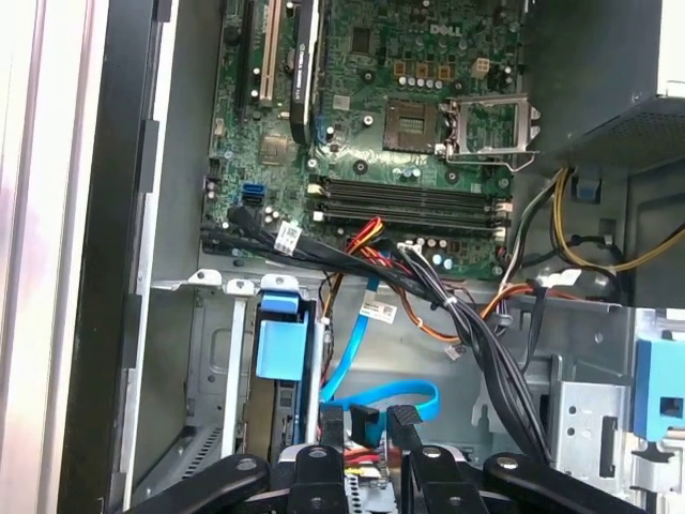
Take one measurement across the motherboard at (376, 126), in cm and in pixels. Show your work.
Actual span ~ 24.6 cm
Edges: (214, 108), (526, 144)
Span in pixels = sqrt((526 - 214)**2 + (144 - 108)**2) = 314 px
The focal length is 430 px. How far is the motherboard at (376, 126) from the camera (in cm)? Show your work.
Distance from the camera = focal length * actual span / span in pixels = 430 * 24.6 / 314 = 33.7 cm
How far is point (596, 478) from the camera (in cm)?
19.8
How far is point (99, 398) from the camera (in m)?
0.175
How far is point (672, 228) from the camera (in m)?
0.315
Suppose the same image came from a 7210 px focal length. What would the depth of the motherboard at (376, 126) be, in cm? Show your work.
Distance from the camera = focal length * actual span / span in pixels = 7210 * 24.6 / 314 = 564.9 cm
